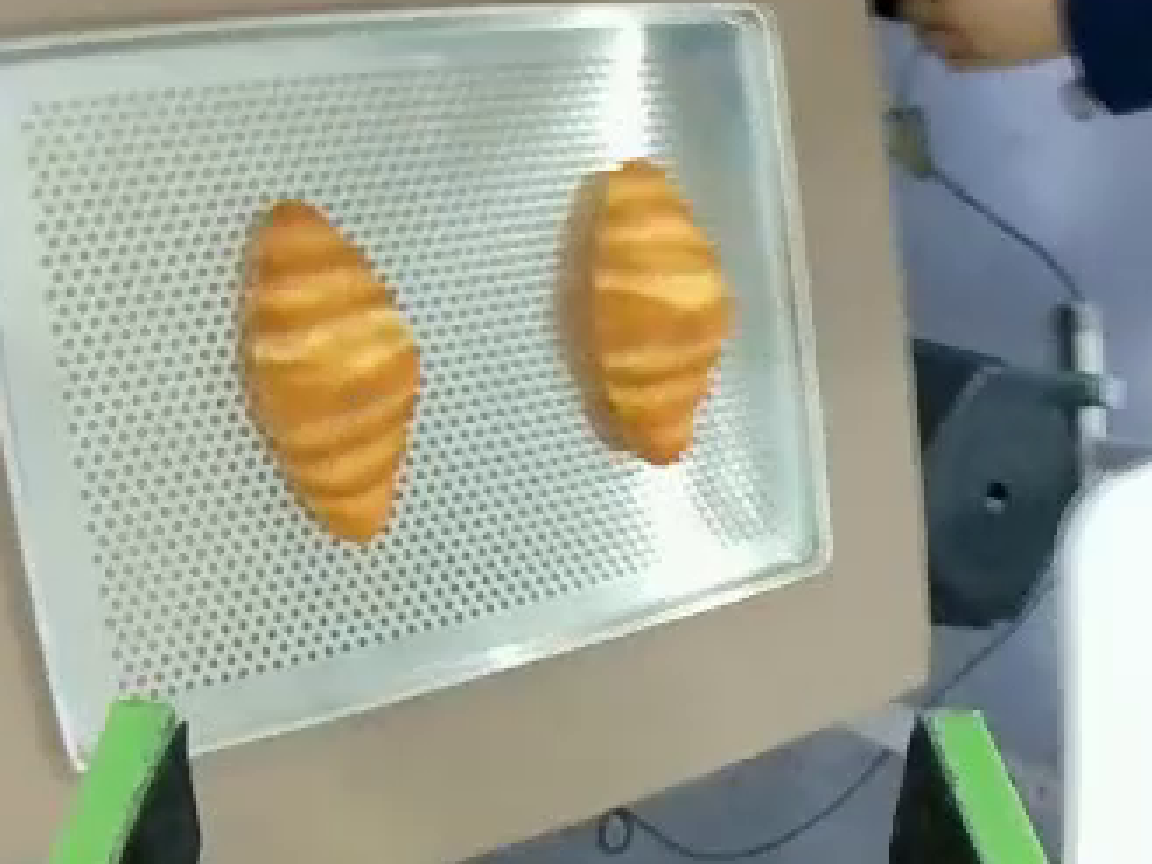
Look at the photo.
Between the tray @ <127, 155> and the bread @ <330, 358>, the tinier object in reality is the bread.
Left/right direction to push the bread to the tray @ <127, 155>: left.
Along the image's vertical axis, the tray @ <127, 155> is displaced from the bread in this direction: up.
